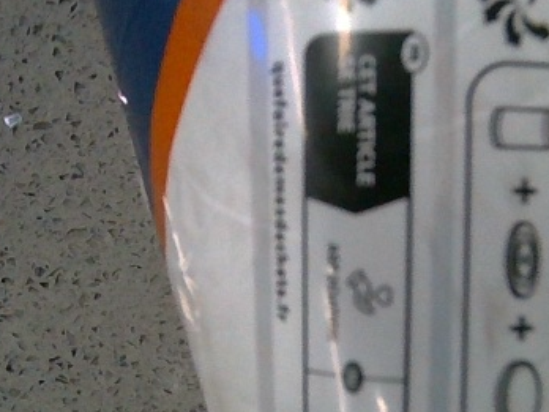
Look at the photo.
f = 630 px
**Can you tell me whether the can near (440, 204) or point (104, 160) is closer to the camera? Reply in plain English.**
It's the can near (440, 204).

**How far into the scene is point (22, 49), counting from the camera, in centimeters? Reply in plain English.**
17.4cm.

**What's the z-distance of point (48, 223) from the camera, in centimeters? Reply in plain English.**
About 17.7cm.

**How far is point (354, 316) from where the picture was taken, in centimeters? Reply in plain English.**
Maybe 5.2cm.

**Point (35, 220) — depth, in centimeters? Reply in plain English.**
Its depth is about 17.6cm.

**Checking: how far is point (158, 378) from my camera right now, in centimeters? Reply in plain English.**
It's 18.5cm away.

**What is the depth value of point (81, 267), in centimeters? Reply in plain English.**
Looks like 17.9cm.

